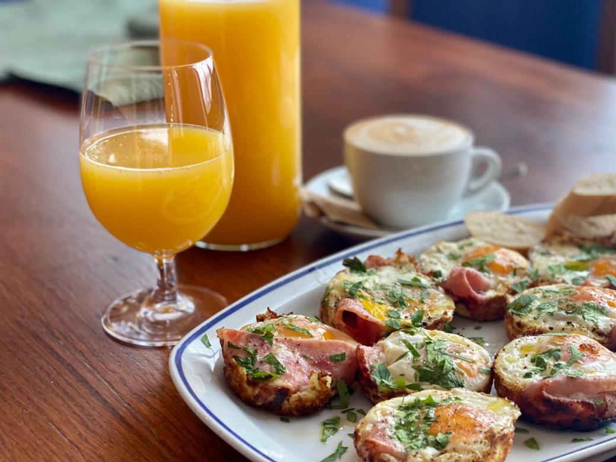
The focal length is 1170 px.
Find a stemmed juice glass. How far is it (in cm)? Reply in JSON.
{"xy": [156, 172], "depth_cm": 59.5}
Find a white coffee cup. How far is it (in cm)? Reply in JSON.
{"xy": [415, 167], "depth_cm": 75.2}
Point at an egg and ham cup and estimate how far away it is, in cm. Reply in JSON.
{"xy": [436, 437], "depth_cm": 49.9}
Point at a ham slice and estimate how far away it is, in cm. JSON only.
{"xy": [293, 356], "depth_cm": 55.1}
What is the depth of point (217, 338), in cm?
57.7
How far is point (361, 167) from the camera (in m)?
0.764
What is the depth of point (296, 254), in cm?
73.8
